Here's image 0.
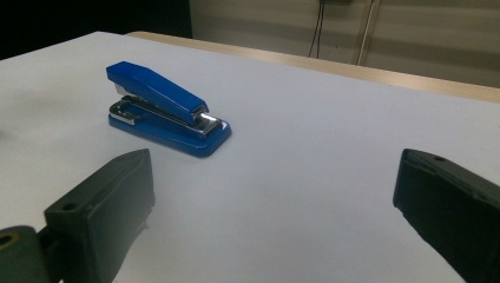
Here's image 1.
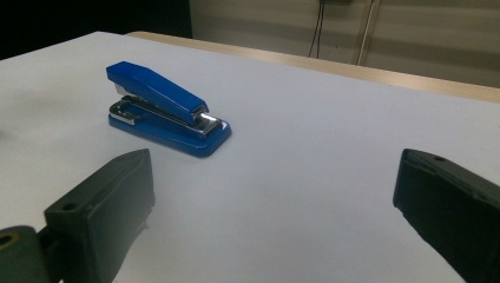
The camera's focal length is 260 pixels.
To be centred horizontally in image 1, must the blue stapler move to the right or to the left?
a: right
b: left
a

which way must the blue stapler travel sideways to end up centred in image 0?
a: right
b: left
a

